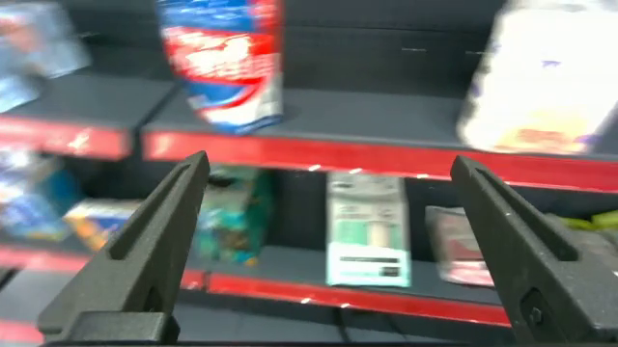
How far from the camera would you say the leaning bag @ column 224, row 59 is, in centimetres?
Depth: 37.9 centimetres.
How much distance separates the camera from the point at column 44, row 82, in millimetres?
Estimated at 534 millimetres.
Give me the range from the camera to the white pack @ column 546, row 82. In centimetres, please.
Somewhere near 33.0 centimetres.
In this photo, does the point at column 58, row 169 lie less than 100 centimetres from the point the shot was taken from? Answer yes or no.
Yes.
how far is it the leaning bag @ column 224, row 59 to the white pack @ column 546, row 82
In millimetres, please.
Somewhere around 353 millimetres.
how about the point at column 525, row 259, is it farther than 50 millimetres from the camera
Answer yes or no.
Yes.
